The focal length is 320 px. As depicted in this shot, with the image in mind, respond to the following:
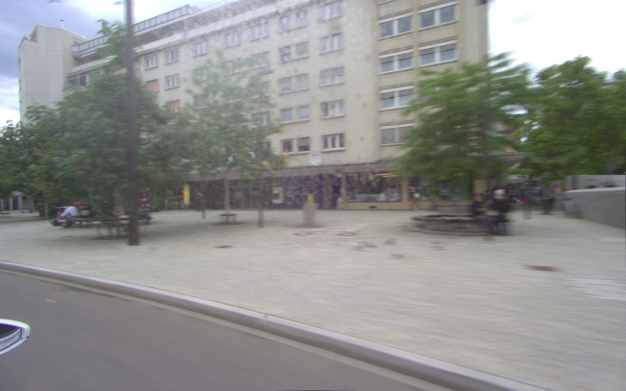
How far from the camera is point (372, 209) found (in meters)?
26.6

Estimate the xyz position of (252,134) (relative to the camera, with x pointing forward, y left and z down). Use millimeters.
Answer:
(18597, 3538, -3743)

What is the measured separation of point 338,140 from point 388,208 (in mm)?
7116

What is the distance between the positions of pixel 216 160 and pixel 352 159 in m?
14.1

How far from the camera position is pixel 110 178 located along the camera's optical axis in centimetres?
1084

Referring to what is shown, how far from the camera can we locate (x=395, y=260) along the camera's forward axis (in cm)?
762

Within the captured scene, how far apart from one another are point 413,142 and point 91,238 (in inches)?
516

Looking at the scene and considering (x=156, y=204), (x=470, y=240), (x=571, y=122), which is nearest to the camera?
(x=470, y=240)

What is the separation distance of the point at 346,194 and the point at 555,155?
14.9 metres

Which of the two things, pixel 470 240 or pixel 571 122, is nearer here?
pixel 470 240

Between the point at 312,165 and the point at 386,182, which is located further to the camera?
the point at 386,182

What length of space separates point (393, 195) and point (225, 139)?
1492 cm

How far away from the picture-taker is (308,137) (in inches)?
1141

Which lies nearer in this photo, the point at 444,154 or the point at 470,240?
the point at 470,240

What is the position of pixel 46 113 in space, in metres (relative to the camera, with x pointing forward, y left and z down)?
(12.26, 10.21, -3.23)

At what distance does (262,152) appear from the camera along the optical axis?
726 inches

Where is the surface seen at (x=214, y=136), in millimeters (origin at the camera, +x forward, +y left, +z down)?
(16289, 5020, -3176)

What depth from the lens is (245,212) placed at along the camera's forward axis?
28.1 m

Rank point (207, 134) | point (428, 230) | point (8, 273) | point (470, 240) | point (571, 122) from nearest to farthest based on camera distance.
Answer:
point (8, 273) → point (470, 240) → point (428, 230) → point (207, 134) → point (571, 122)

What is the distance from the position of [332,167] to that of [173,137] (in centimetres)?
1410

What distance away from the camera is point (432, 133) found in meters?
12.1

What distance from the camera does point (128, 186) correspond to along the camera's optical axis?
10.6 meters

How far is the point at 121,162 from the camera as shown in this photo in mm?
11322
